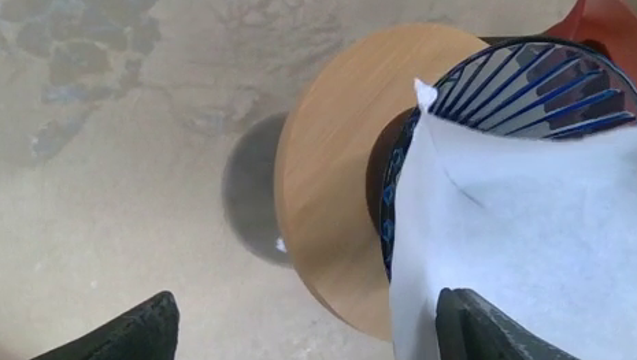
If you measured from the camera, would the spot at [381, 152] or the spot at [408, 177] be closer?
Answer:
spot at [408, 177]
For this image, is the spot at [278, 286] less than 60 cm away from the camera? Yes or no?
Answer:
Yes
What's the range from the camera to the spot at [340, 207]? In centimeters, please. No need to be exact. Number only.
Answer:
20
Need depth of the spot at [139, 284] from the camera. In centimeters, please. No need to be exact. Number only.
Answer:
31
What's the 3D distance the spot at [230, 59] to the spot at [340, 207]? In centimeters, please. No need to be exact. Number only.
Answer:
16
Depth estimate for the spot at [136, 48], please. In centimeters, please. No need to be exact. Number only.
Answer:
31
distance from camera to the spot at [230, 59]? In centimeters, please. No need to be exact. Number only.
Answer:
33
